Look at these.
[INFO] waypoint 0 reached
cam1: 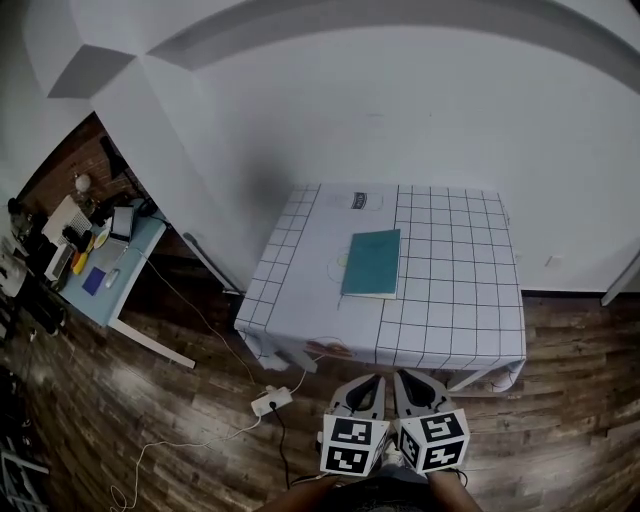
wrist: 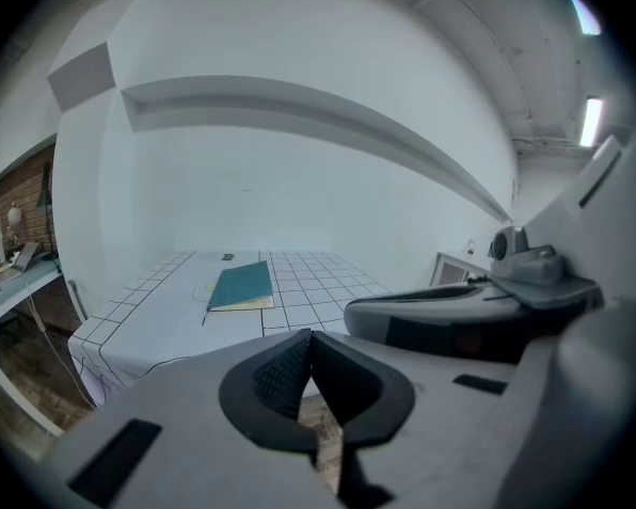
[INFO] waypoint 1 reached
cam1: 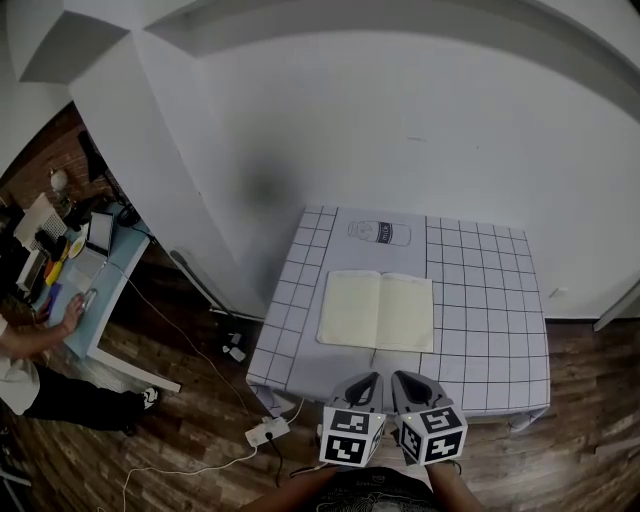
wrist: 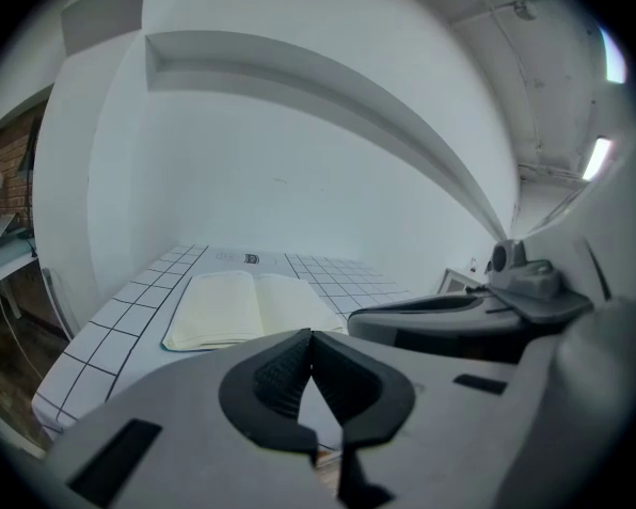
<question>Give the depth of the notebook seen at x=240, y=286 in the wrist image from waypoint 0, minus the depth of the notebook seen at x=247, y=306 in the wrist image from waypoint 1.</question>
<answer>90 mm</answer>
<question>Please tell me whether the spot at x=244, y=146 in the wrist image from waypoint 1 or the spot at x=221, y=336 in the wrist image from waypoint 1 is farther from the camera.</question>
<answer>The spot at x=244, y=146 in the wrist image from waypoint 1</answer>
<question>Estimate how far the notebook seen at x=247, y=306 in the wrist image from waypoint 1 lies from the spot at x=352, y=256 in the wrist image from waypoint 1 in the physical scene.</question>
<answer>About 610 mm</answer>
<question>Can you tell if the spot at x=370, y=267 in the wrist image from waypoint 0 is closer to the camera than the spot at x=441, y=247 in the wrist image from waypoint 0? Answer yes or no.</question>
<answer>Yes</answer>
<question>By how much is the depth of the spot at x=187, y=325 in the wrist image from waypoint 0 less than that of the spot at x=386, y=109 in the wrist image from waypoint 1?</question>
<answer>305 mm</answer>
